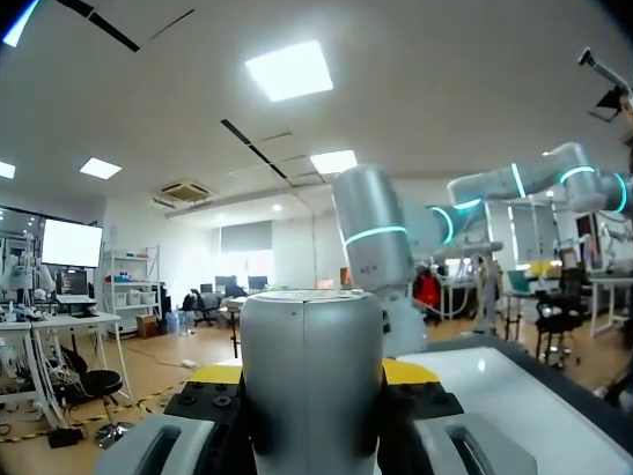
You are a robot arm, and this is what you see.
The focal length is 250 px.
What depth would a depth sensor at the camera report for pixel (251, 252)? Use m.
Approx. 5.23 m
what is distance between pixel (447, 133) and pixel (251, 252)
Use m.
Approx. 4.37 m
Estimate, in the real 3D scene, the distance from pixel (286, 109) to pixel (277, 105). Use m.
Approx. 0.11 m
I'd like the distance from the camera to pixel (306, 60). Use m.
Approx. 1.52 m
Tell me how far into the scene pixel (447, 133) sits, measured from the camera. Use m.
Approx. 2.54 m
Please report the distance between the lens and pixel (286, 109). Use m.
Approx. 2.20 m
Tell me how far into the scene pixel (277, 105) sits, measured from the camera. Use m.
Approx. 2.13 m
